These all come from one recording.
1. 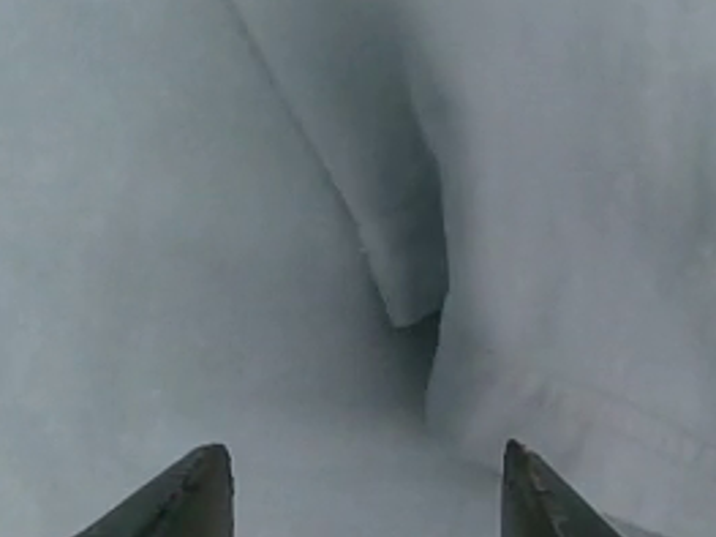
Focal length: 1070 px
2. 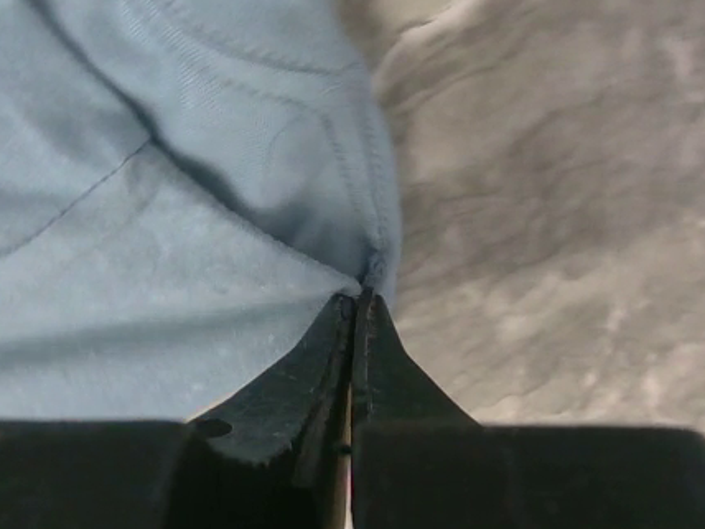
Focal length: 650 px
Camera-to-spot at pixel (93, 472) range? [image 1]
20.4 centimeters
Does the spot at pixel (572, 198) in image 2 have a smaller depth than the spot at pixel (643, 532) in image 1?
yes
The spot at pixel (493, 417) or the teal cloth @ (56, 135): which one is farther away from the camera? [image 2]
the spot at pixel (493, 417)
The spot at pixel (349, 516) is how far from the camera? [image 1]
22.6 centimeters
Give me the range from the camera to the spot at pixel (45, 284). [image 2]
15.5 centimeters
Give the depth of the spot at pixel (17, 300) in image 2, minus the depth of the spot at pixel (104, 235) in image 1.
-3.7 centimeters
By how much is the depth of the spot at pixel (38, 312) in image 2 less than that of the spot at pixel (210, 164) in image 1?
3.9 centimeters
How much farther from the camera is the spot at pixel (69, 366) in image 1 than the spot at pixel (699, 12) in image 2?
7.0 centimeters
